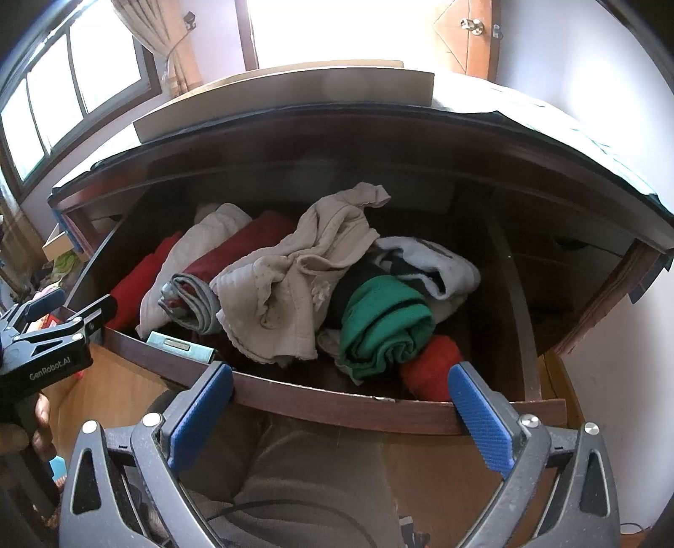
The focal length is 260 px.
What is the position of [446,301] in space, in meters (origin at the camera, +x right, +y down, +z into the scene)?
(0.073, 0.007, 0.167)

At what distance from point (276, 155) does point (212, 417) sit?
7.94 inches

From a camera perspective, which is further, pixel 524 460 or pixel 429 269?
pixel 429 269

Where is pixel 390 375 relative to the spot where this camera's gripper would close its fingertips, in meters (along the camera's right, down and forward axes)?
(0.037, 0.027, 0.055)

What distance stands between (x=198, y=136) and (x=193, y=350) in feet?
0.62

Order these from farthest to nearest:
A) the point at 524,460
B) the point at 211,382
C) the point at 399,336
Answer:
the point at 399,336, the point at 211,382, the point at 524,460

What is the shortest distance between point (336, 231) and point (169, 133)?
0.21 m

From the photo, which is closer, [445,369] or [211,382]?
[211,382]

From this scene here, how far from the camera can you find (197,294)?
6.29 inches

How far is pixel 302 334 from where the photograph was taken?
15.1 cm

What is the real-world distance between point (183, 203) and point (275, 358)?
280 millimetres

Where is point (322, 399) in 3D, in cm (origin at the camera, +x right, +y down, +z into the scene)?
(-0.7, 4.8, 10.7)

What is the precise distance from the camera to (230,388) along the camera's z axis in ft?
0.35

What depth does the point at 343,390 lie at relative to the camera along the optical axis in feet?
0.61

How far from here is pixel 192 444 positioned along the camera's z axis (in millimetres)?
66

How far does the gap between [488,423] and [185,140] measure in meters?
0.30

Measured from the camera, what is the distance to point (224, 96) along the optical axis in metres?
0.16

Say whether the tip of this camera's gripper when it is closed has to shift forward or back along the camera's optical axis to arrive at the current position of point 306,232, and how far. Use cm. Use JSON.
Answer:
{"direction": "forward", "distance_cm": 3.8}

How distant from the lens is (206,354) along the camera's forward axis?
12.6 cm

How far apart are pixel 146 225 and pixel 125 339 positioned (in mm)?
208

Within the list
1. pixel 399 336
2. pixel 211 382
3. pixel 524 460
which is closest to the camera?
pixel 524 460

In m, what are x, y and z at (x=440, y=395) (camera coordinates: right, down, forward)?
(0.061, 0.063, 0.139)

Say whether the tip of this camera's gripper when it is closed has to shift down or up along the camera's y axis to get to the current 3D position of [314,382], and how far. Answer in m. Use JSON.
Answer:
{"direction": "down", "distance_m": 0.033}

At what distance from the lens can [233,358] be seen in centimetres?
18.3

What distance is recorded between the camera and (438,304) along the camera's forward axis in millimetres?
165

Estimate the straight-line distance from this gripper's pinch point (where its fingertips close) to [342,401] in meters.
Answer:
0.03
